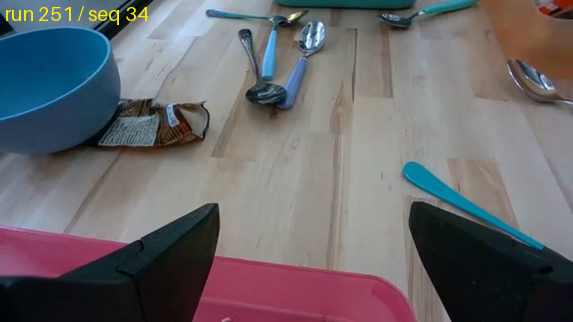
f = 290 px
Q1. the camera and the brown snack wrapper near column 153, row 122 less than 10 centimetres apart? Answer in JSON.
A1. {"result": false}

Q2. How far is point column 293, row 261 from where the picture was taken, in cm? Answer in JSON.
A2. {"result_cm": 21.1}

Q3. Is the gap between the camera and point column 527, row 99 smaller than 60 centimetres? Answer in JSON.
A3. {"result": true}

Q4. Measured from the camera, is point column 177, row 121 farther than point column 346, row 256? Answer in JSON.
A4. {"result": true}

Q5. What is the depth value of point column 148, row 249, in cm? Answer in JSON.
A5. {"result_cm": 7.0}

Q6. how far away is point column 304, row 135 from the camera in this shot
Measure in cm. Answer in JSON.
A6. {"result_cm": 29.0}

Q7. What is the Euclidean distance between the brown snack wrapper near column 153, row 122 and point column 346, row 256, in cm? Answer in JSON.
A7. {"result_cm": 22.6}

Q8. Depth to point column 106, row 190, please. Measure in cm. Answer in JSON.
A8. {"result_cm": 25.7}

